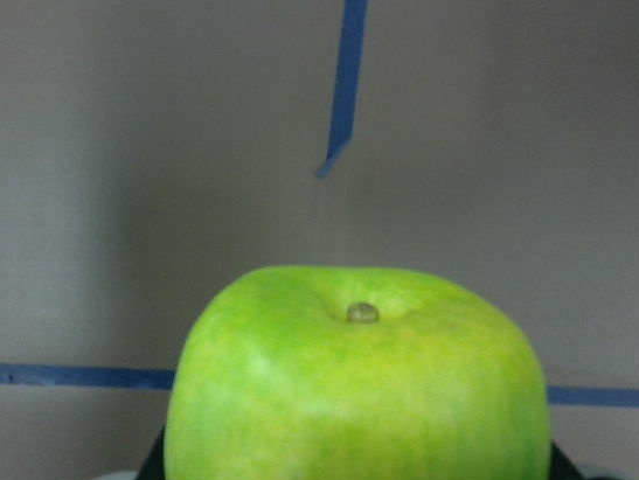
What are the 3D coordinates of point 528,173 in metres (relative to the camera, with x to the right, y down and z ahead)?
(0.095, -0.030, 0.248)

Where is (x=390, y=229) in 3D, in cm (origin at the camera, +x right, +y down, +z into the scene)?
(3.2, -0.5, 24.6)

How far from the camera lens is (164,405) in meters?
0.252

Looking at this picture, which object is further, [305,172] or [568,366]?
[568,366]

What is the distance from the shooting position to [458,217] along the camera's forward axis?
24.9 cm

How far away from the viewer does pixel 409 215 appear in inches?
9.69

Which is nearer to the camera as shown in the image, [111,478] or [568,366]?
[111,478]

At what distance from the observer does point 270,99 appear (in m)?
0.231

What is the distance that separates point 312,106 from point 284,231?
56 mm

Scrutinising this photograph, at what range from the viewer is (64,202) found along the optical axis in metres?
0.230

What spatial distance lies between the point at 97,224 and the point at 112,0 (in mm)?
94

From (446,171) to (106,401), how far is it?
0.615ft

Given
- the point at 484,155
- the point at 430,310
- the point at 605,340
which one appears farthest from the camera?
the point at 605,340

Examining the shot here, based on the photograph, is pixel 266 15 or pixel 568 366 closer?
pixel 266 15

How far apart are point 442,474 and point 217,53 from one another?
183 millimetres

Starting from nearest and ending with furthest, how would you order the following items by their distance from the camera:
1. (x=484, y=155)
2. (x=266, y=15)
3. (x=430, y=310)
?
(x=430, y=310) → (x=266, y=15) → (x=484, y=155)

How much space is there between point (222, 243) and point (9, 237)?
0.301ft

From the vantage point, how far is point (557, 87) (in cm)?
24.2

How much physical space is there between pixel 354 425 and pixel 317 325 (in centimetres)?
2.8

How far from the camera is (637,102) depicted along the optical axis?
247 mm

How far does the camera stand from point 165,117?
228 mm

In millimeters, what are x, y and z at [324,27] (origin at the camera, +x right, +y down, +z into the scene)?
(2, -90, 227)

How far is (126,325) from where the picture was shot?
0.797ft
